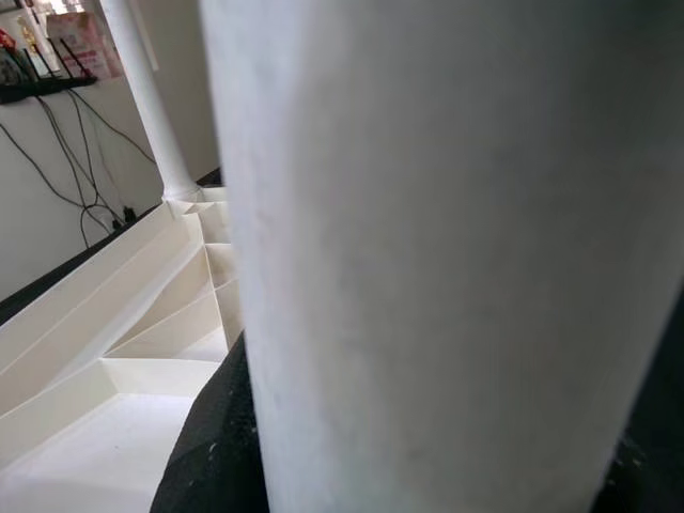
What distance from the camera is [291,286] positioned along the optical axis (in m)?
0.054

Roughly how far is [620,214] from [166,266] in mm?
360

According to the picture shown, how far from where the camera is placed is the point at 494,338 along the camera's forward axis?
5.0 cm

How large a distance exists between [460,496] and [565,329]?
1.08 inches

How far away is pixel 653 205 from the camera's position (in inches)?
1.79

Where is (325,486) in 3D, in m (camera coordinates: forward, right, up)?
(0.062, -0.002, -0.034)

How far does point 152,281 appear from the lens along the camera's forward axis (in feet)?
1.128

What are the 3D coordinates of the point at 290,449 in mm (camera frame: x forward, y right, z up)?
(63, -8, -29)

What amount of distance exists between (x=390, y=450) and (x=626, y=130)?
4.6 centimetres

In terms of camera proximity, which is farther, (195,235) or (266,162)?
(195,235)

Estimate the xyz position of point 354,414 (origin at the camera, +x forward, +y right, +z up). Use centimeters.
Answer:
(5.7, 0.2, -2.1)

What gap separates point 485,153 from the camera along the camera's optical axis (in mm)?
43

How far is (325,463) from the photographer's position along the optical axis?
0.199 feet

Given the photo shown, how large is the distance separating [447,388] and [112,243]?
1.370 ft

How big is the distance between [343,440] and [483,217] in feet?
0.116

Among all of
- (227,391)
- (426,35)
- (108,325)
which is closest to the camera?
(426,35)

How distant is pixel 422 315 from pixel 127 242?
1.337 feet

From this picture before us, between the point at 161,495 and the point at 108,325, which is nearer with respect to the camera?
the point at 161,495

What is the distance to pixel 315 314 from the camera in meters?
0.053

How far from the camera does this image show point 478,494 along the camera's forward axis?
0.191 feet

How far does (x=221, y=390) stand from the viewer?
67 millimetres

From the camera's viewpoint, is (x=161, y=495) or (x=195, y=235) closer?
(x=161, y=495)

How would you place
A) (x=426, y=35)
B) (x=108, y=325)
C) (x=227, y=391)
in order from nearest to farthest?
(x=426, y=35), (x=227, y=391), (x=108, y=325)
